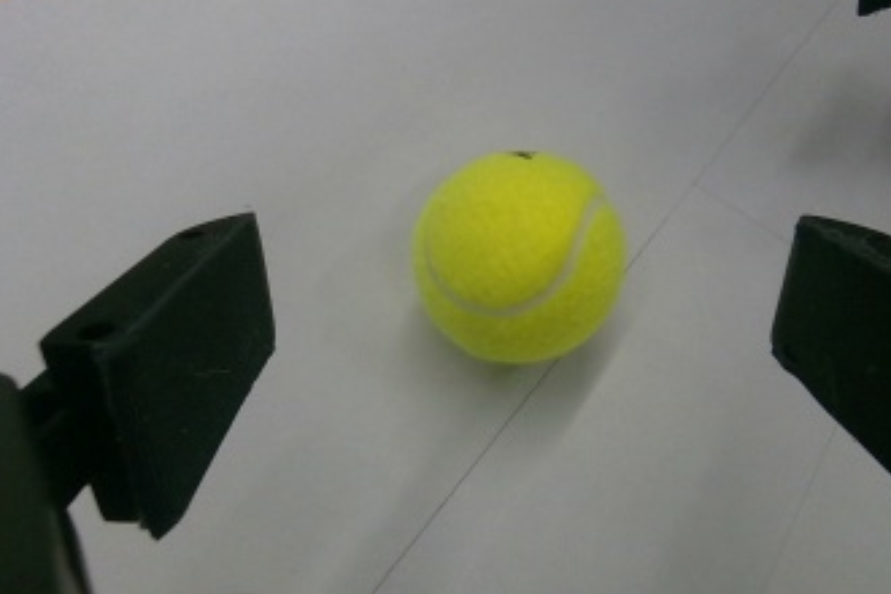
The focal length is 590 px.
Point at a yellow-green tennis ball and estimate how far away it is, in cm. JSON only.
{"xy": [519, 238], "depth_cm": 15.5}
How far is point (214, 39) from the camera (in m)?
0.266
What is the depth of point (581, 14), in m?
0.310
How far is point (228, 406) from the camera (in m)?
0.085
